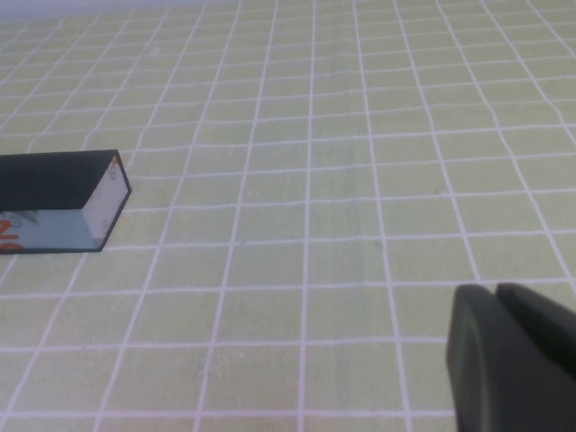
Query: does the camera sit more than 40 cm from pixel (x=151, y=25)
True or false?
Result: true
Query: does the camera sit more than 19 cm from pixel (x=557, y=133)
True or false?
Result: true
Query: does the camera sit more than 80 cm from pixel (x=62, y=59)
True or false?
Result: false
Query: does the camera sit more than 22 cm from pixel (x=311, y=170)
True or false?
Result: true
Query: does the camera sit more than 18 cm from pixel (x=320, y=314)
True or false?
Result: true
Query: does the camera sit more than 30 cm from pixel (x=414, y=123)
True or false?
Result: true
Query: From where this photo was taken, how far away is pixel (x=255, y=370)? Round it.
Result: 29 cm.
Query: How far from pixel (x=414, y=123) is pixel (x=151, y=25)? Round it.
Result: That's roughly 41 cm.
